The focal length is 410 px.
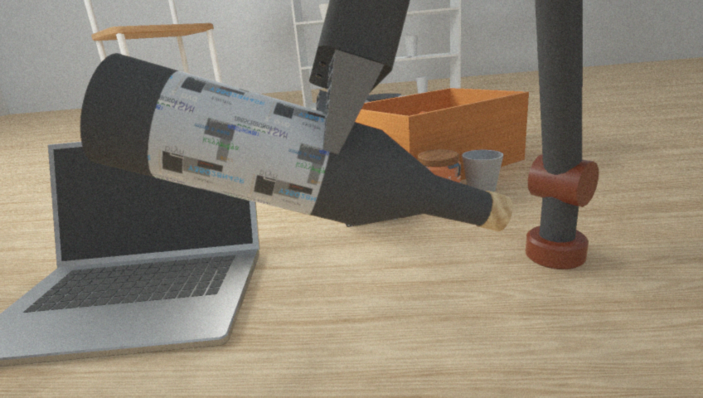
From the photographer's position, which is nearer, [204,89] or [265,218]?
[204,89]

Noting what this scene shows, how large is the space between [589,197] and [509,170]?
45.1 centimetres

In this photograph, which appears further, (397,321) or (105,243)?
(105,243)

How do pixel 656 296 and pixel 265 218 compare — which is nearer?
pixel 656 296

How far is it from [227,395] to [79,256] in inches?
17.12

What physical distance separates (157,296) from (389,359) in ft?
1.10

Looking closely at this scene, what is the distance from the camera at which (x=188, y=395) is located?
1.344 ft

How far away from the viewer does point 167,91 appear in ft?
0.84

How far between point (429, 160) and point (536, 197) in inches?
9.10

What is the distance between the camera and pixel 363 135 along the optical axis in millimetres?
284

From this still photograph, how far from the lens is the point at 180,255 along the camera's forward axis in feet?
2.22

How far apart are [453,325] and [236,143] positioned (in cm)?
34.0

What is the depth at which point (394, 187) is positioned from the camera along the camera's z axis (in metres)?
0.28

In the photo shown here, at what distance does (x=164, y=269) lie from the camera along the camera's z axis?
634 millimetres

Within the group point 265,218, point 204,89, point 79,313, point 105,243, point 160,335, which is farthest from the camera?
point 265,218

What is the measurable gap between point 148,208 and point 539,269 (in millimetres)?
611

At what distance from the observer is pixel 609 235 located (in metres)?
0.64

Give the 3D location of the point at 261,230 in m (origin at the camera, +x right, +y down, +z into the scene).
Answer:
(-0.169, 0.060, 0.774)

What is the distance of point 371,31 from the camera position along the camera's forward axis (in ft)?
0.83

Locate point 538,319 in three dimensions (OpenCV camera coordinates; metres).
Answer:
(0.215, 0.139, 0.472)

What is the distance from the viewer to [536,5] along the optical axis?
453mm

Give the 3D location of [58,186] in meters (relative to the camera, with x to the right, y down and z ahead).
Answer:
(-0.484, -0.020, 0.679)

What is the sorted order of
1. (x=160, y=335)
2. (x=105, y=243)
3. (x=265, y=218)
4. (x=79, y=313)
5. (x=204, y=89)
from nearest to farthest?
(x=204, y=89) < (x=160, y=335) < (x=79, y=313) < (x=105, y=243) < (x=265, y=218)
